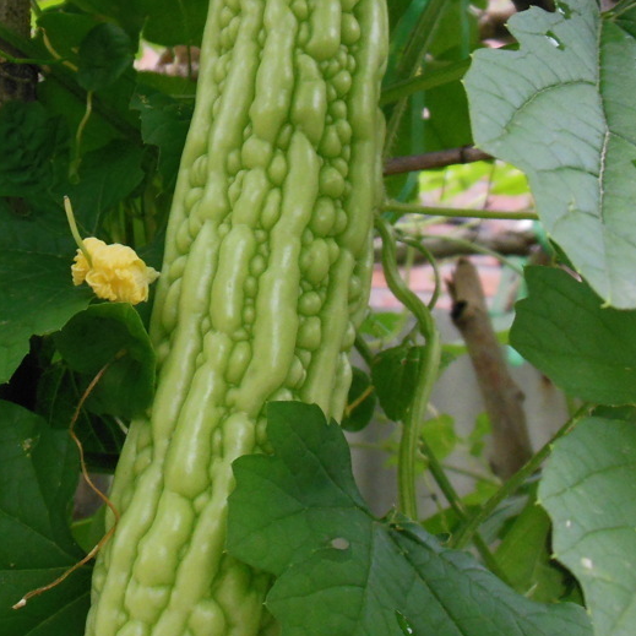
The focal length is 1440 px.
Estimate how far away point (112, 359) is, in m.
0.397
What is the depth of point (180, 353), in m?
0.382
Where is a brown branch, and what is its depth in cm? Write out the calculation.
Location: (490, 370)
Edges: (461, 261), (516, 471)
Span in pixels = √((516 - 461)² + (471 - 261)²) = 217 px
Actual span ≈ 10.5 cm
Distance = focal length · actual span / span in pixels = 1440 · 10.5 / 217 = 69.7 cm
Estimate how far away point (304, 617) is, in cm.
34.8
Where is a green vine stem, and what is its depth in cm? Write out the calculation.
Location: (424, 378)
Edges: (385, 222), (414, 516)
Span in pixels = √((414 - 385)² + (516 - 222)²) = 295 px
Actual span ≈ 8.9 cm
Distance = focal length · actual span / span in pixels = 1440 · 8.9 / 295 = 43.4 cm
